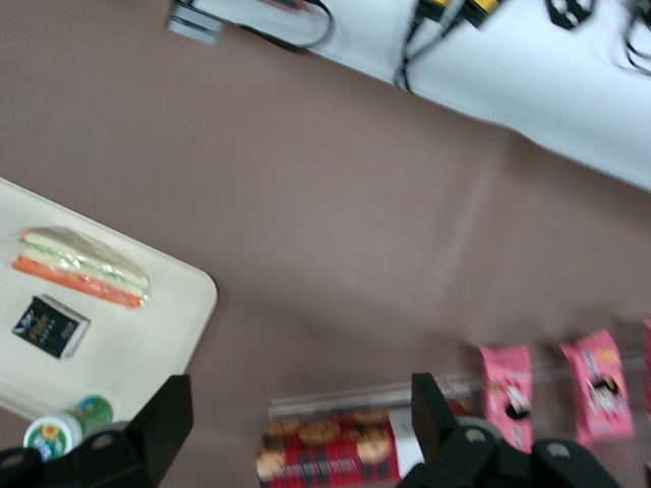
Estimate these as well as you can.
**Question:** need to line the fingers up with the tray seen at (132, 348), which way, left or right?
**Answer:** left

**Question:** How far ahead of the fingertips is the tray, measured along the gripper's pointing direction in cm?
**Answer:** 34.6

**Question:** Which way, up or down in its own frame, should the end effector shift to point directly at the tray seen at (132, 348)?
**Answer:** down

